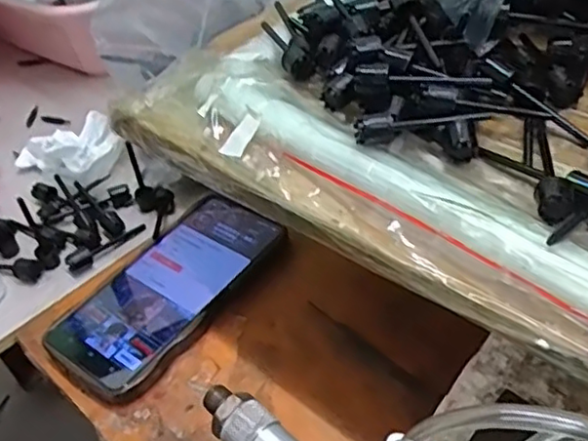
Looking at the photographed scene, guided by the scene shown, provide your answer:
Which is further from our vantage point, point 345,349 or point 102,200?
point 102,200

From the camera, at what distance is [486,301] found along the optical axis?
0.247 metres

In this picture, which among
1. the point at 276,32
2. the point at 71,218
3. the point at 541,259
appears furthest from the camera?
the point at 71,218

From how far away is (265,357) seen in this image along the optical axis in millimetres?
397

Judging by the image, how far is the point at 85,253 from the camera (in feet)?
1.542

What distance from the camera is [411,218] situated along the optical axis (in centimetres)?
27.0

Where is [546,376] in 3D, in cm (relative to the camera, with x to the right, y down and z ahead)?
(12.3, 7.5, 31.4)

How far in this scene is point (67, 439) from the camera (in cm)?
119.9

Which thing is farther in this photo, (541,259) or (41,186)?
(41,186)

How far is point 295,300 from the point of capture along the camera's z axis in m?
0.421

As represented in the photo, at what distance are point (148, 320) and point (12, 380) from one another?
3.152 feet

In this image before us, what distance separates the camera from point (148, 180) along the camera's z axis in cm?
51.3

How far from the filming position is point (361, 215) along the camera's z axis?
0.932 feet

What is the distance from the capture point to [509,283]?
242 mm

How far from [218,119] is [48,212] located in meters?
0.223

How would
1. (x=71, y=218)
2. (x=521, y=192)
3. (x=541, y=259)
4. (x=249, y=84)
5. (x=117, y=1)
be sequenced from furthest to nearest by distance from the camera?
(x=71, y=218), (x=117, y=1), (x=249, y=84), (x=521, y=192), (x=541, y=259)

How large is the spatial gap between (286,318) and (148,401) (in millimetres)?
97

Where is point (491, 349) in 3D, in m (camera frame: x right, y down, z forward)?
(0.101, 0.066, 0.329)

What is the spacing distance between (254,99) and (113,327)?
0.579 feet

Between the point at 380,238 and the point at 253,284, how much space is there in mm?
175

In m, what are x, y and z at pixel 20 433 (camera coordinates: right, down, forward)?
(-0.495, 0.386, 1.184)

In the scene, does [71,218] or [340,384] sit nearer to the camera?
[340,384]

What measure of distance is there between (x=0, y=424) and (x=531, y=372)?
1.126 metres
